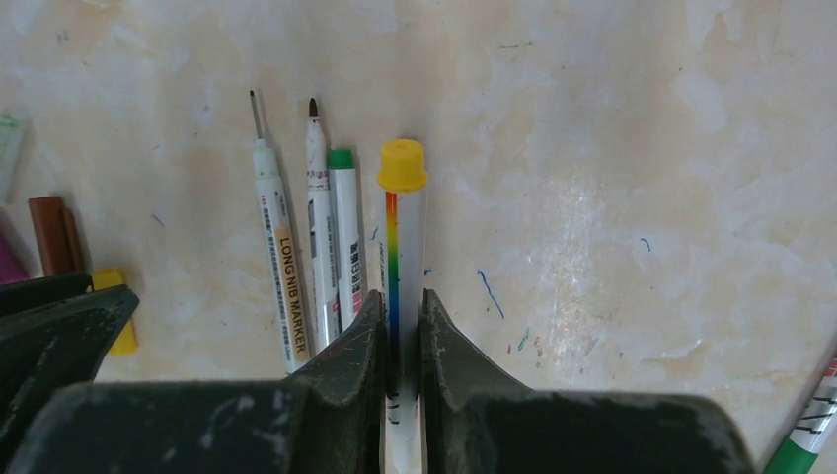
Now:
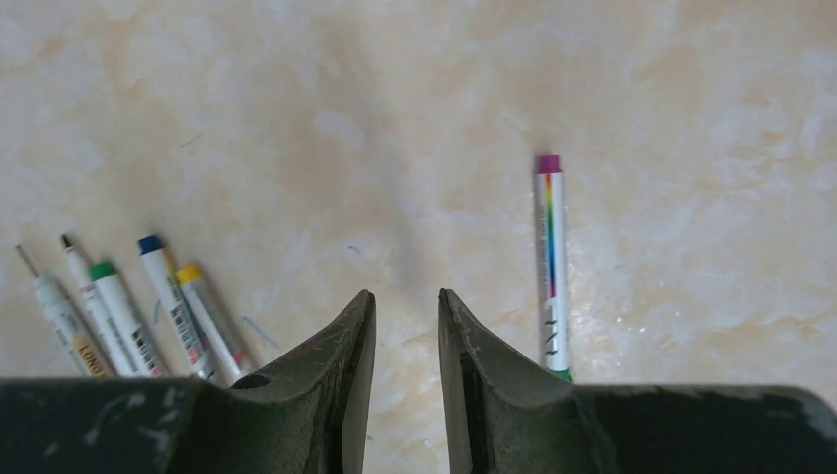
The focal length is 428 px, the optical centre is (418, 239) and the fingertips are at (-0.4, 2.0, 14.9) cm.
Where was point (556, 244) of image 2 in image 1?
out of view
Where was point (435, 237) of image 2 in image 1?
[742, 264]
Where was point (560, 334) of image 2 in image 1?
[834, 417]
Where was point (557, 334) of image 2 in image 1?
[830, 416]
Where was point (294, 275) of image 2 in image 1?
[563, 245]
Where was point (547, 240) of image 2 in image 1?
out of view
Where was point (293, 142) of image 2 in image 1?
[639, 96]
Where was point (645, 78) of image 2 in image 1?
out of view
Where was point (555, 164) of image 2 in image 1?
out of view
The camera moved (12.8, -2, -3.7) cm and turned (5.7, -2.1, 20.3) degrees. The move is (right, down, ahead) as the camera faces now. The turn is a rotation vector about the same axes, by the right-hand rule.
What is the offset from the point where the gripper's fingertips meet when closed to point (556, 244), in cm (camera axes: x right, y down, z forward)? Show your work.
Same point in image 1: out of view, so can't triangulate
Estimated depth ≈ 19.2 cm
Right of the camera = (x - centre x) · depth / focal length = (556 - 418) · 19.2 / 428 = 6.2 cm
Down from the camera = (y - centre y) · depth / focal length = (244 - 239) · 19.2 / 428 = 0.2 cm
From the fingertips = (right, down, depth) - fingertips = (6.2, 0.2, 19.2) - (-0.4, 2.0, 14.9) = (6.6, -1.8, 4.3) cm
Between the fingers? no
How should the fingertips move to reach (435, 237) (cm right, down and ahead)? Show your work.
Same point in image 1: (742, 264)
Lens distortion: small
Without the rotation = (742, 264) rotated by (-5.7, 2.1, -20.3) degrees = (762, 187)
Disparity in x = 762 - 435 = 327 px
Pixels from centre = 762 - 418 = 344 px
Depth = (focal length · move right - pixels from centre · move ahead) / disparity = (428 · 12.8 - 344 · (-3.7)) / 327 = (5478.4 - (-1272.8)) / 327 = 6751.2 / 327 = 20.6 cm
Right of the camera = (x - centre x) · depth / focal length = (435 - 418) · 20.6 / 428 = 0.8 cm
Down from the camera = (y - centre y) · depth / focal length = (237 - 239) · 20.6 / 428 = -0.1 cm
From the fingertips = (right, down, depth) - fingertips = (0.8, -0.1, 20.6) - (-0.4, 2.0, 14.9) = (1.2, -2.1, 5.7) cm
Between the fingers? no
